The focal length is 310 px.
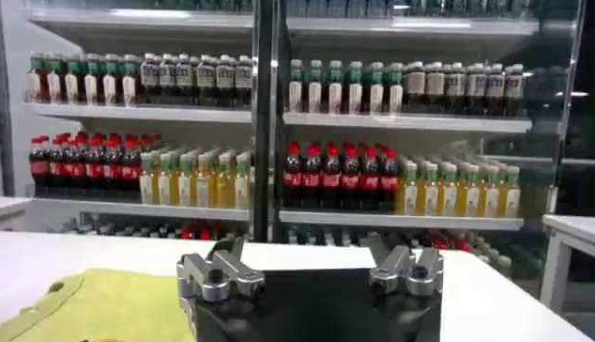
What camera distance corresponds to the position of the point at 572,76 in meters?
0.983

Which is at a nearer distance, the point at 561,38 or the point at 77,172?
the point at 561,38

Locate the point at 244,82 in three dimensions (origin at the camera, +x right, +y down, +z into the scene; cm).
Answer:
(-19.7, -32.9, 116.3)

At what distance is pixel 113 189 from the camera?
1.185m

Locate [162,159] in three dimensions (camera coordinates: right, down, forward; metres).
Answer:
(-0.504, -0.044, 1.166)

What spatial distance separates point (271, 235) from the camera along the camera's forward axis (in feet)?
3.558

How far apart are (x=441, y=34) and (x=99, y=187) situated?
4.661 ft

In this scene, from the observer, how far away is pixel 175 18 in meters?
1.174

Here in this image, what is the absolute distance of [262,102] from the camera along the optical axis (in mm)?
1027

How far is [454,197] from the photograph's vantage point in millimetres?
1121

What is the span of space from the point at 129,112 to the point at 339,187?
0.819 m

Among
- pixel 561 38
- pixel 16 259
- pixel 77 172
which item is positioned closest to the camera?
pixel 16 259

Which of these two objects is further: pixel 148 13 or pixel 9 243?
pixel 148 13

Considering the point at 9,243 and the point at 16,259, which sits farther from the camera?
the point at 9,243

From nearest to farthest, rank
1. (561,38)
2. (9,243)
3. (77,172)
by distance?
(9,243)
(561,38)
(77,172)

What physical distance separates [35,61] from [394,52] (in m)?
1.431

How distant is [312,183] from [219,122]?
0.551m

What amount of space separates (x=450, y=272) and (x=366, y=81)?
787 millimetres

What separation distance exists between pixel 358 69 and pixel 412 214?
56.9 centimetres

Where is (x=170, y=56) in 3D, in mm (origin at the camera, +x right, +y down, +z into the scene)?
(-478, -428, 1176)

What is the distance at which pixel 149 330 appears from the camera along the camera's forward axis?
1.135 feet

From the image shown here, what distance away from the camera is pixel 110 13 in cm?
117.0

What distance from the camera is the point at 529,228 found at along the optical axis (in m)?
1.080
